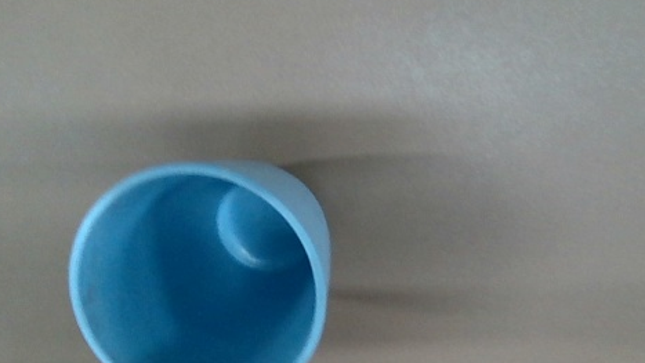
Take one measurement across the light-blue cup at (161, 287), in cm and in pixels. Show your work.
Actual size ≈ 8.2 cm
Edges: (69, 287), (328, 287)
Size in pixels = 328 - 69 = 259 px
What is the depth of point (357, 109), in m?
0.252
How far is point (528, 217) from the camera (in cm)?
25.9
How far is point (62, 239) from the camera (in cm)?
27.0
